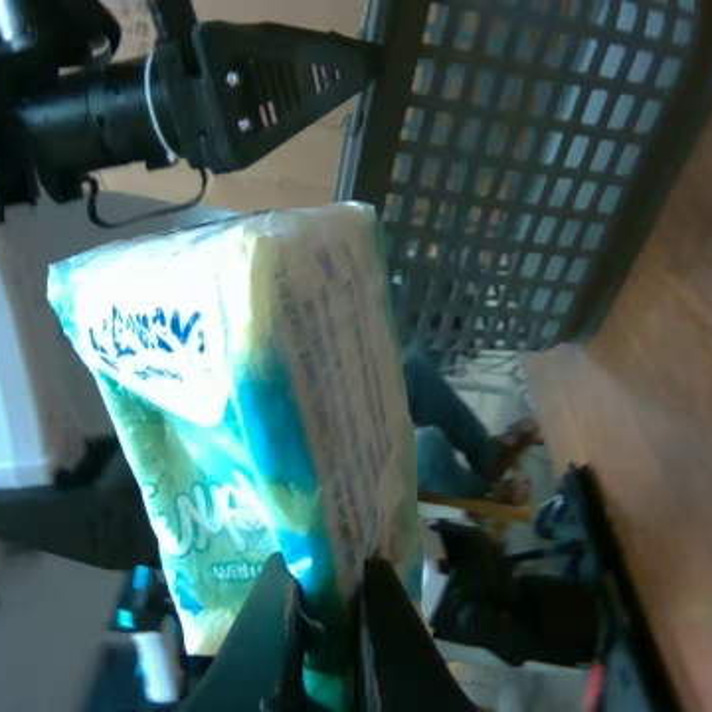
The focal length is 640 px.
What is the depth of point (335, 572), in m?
0.08
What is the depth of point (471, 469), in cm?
248.9
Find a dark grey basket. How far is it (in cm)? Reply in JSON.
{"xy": [515, 155], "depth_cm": 51.3}
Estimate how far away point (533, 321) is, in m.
0.63
